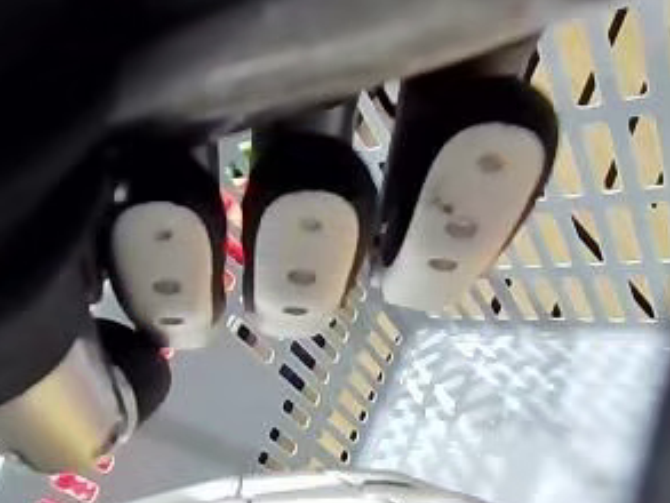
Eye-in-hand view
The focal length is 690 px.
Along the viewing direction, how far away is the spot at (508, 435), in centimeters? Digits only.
34.5

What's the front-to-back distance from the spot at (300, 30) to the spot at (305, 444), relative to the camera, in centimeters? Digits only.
27.7

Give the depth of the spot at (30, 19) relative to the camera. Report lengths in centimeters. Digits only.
5.1

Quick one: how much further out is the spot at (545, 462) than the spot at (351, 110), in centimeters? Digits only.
23.5

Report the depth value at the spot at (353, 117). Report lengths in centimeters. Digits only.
9.7

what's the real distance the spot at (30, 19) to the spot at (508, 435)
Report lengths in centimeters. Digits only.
33.0

